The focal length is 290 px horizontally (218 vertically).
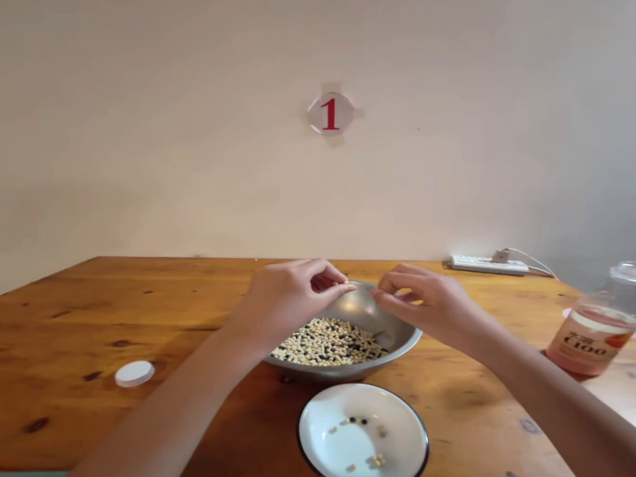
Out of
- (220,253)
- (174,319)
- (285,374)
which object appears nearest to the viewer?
(285,374)

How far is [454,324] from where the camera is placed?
0.205 meters

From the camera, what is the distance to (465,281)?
0.659 metres

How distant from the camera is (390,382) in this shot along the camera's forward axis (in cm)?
33.2

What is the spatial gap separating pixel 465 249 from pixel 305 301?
25.93 inches

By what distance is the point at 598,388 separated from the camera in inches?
12.72

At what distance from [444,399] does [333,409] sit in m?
0.138

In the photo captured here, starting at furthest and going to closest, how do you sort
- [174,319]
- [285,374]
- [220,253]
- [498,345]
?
[220,253] → [174,319] → [285,374] → [498,345]

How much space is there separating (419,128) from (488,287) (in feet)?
1.576

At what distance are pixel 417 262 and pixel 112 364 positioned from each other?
0.685 meters

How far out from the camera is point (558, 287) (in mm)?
623

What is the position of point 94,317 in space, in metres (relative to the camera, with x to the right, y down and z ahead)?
(-0.379, 0.179, 0.480)

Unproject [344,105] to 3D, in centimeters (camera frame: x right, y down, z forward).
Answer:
(5.6, -36.3, 64.9)

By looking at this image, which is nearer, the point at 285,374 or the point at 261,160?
the point at 285,374

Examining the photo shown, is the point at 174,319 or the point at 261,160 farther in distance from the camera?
the point at 261,160

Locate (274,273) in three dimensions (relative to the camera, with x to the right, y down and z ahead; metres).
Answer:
(-0.035, 0.038, 0.230)

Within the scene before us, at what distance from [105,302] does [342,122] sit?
0.672 metres

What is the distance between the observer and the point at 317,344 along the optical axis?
0.402m

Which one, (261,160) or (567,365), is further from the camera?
(261,160)

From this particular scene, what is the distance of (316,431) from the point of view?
0.246 m

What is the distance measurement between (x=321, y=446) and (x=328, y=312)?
243 millimetres

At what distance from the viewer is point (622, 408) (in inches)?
11.43

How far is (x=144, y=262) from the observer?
738 mm
